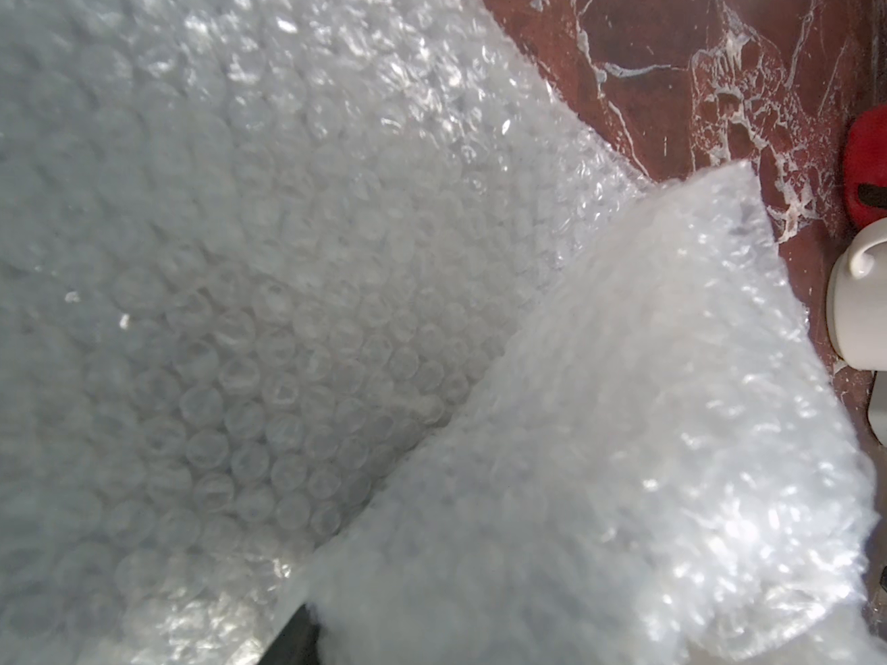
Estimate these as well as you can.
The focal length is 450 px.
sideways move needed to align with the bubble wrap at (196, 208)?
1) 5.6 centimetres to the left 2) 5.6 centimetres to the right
1

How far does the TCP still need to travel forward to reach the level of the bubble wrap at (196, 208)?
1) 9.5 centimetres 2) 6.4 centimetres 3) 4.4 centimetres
3

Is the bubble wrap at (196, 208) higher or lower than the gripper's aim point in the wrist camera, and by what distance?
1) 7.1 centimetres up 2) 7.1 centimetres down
1

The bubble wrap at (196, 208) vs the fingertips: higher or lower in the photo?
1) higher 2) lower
1

